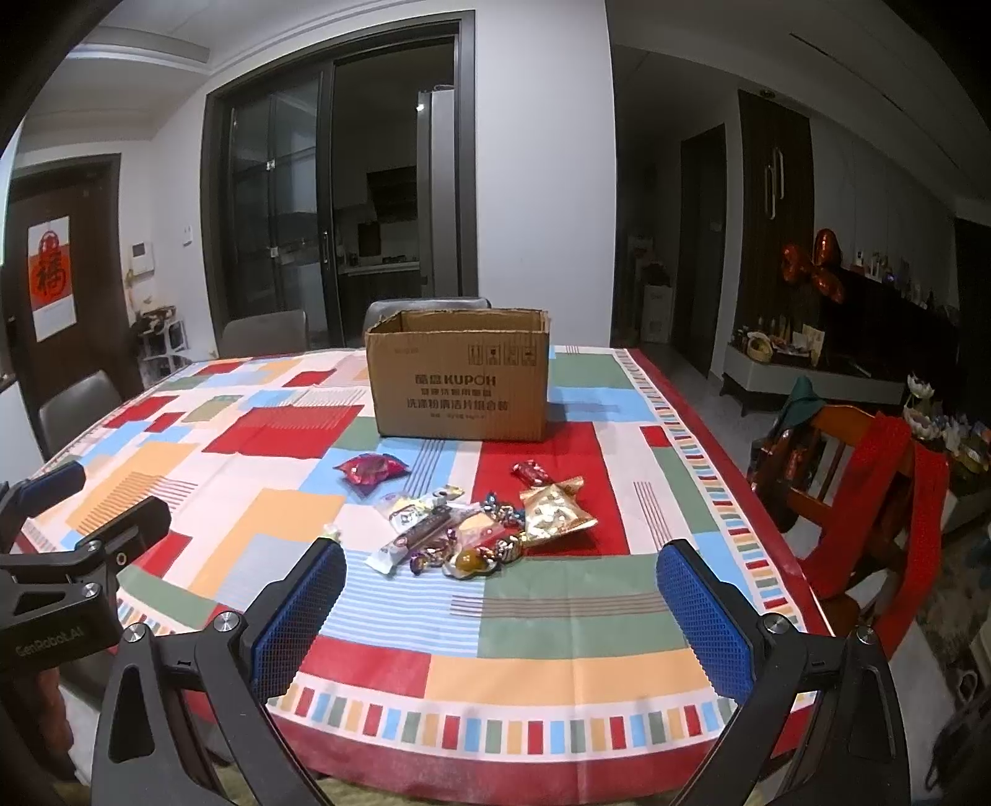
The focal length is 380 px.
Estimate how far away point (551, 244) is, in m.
1.486
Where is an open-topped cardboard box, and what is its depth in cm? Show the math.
Location: (458, 387)
Edges: (369, 375), (549, 375)
Apparent size = 549 - 369 = 180 px
Physical size ≈ 23.2 cm
Depth = focal length × physical size / apparent size = 380 × 23.2 / 180 = 49.0 cm
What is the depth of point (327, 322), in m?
1.792
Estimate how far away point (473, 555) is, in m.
0.316
